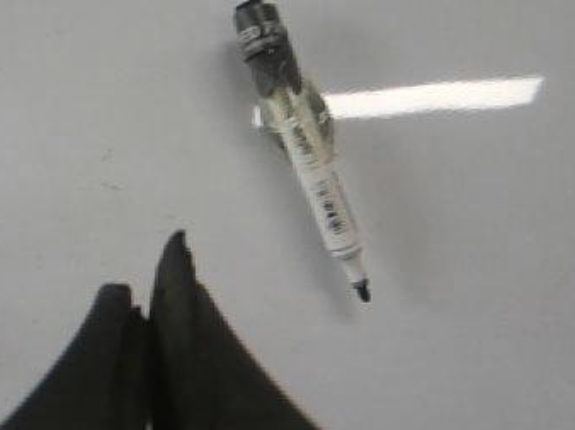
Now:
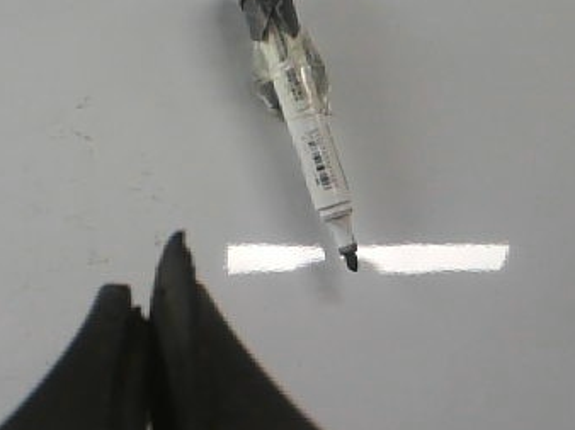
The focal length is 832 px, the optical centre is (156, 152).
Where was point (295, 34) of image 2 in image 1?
[298, 92]
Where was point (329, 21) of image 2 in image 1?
[332, 60]
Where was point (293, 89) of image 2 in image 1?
[300, 144]
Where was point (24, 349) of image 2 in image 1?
hidden
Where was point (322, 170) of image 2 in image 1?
[332, 217]
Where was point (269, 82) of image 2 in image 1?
[278, 134]
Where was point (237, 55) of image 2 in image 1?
[246, 99]
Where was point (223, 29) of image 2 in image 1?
[230, 75]
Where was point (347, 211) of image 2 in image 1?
[357, 251]
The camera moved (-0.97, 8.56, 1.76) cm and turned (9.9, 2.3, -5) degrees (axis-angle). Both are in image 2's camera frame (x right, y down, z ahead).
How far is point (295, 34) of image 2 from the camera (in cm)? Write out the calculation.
In image 1: (298, 92)
Lens distortion: small
With the camera's turn undone = (298, 92) rotated by (-9.9, -2.3, 5) degrees = (263, 247)
Parallax in y = 247 - 34 = 213 px
Pixels from centre = 247 - 152 = 95 px
Depth = (focal length × move down - pixels from centre × move ahead) / parallax = (832 × 8.56 - 95 × 1.76) / 213 = (7121.92 - 167.2) / 213 = 6954.72 / 213 = 32.7 cm
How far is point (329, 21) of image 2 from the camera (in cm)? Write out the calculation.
In image 1: (332, 60)
Lens distortion: small
With the camera's turn undone = (332, 60) rotated by (-9.9, -2.3, 5) degrees = (298, 218)
Parallax in y = 218 - 21 = 197 px
Pixels from centre = 218 - 152 = 66 px
Depth = (focal length × move down - pixels from centre × move ahead) / parallax = (832 × 8.56 - 66 × 1.76) / 197 = (7121.92 - 116.16) / 197 = 7005.76 / 197 = 35.6 cm
